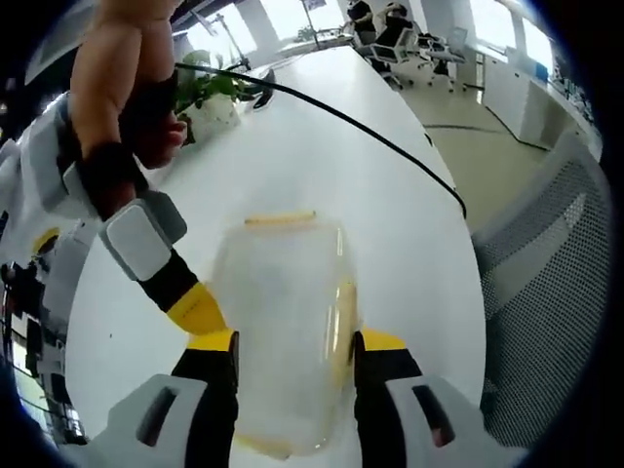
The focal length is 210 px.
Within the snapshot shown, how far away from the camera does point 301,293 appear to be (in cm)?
20.4

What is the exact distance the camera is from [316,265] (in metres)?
0.216

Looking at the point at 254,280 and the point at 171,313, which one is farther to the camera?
the point at 254,280

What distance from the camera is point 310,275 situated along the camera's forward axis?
21.2 cm

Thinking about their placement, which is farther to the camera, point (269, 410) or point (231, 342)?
point (269, 410)

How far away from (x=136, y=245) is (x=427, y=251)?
0.232m

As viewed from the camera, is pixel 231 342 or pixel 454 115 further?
pixel 454 115

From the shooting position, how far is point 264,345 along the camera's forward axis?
0.184m

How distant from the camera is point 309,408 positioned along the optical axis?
139 mm

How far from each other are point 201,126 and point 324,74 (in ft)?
1.552

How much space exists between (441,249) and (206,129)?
2.050 ft

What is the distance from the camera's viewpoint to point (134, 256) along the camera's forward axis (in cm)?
6.4

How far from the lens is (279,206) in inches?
10.94

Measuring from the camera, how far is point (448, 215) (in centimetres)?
19.7

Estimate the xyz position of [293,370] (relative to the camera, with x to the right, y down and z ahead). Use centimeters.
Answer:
(-1.0, 12.6, 16.3)

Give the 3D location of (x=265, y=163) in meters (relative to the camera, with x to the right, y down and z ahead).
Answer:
(-0.068, -0.128, 0.345)

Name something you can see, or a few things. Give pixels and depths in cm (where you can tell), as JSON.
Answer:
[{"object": "long white table", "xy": [322, 146], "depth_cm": 32.4}, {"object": "container", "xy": [284, 332], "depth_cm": 18.7}, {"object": "potted plant", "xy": [210, 94], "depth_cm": 41.6}, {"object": "grey mesh office chair", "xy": [546, 292]}, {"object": "black cable", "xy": [380, 136]}]

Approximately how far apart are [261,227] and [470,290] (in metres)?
0.257
